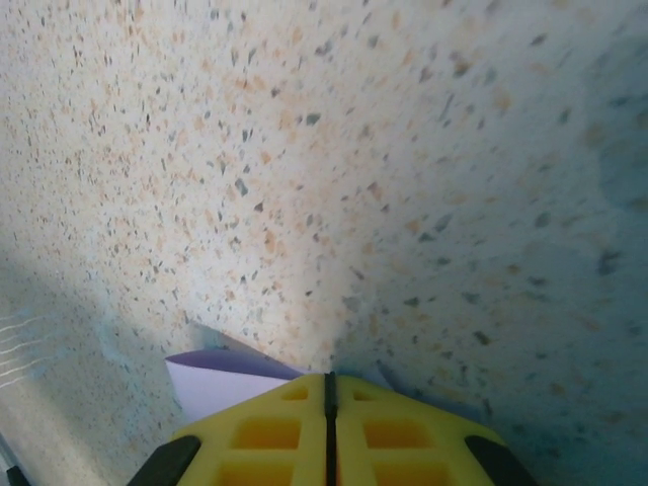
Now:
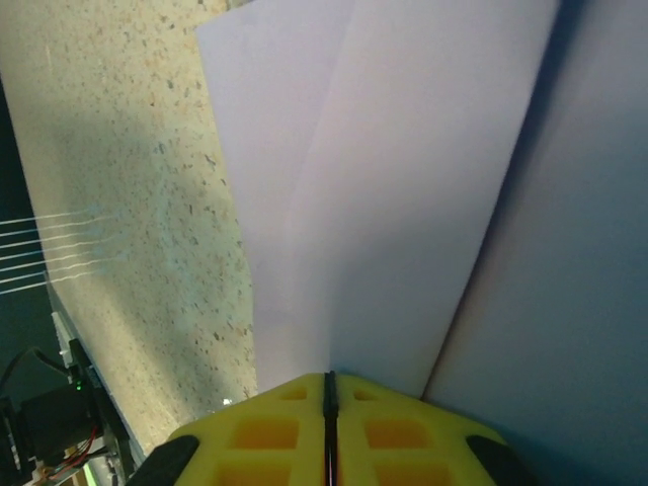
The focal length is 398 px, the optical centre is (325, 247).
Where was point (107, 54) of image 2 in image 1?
[66, 272]
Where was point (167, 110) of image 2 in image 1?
[132, 348]
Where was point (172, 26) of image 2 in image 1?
[136, 299]
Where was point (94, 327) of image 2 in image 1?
[43, 464]
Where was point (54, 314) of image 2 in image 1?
out of view
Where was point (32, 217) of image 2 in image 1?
out of view
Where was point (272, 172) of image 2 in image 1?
hidden
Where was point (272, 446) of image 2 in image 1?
on the gripper
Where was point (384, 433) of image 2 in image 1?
on the gripper
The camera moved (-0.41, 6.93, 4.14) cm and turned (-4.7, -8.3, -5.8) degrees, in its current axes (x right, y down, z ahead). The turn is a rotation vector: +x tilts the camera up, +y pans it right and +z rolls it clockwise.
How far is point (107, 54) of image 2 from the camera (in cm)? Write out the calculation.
Match in image 1: (66, 272)
Lens distortion: small
Corrected for the turn = (66, 272) rotated by (4.7, 8.3, 5.8) degrees = (142, 217)
Shift in y = 217 − 54 = 163 px
Pixels from centre = 217 − 247 = -30 px
Depth = (focal length × move down − pixels from centre × move ahead) / shift = (398 × 6.93 − (-30) × 4.14) / 163 = (2758.14 − (-124.2)) / 163 = 2882.34 / 163 = 17.7 cm
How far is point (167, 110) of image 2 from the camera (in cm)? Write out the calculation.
Match in image 1: (132, 348)
Lens distortion: small
Corrected for the turn = (132, 348) rotated by (4.7, 8.3, 5.8) degrees = (194, 293)
Shift in y = 293 − 110 = 183 px
Pixels from centre = 293 − 247 = 46 px
Depth = (focal length × move down − pixels from centre × move ahead) / shift = (398 × 6.93 − 46 × 4.14) / 183 = (2758.14 − 190.44) / 183 = 2567.7 / 183 = 14.0 cm
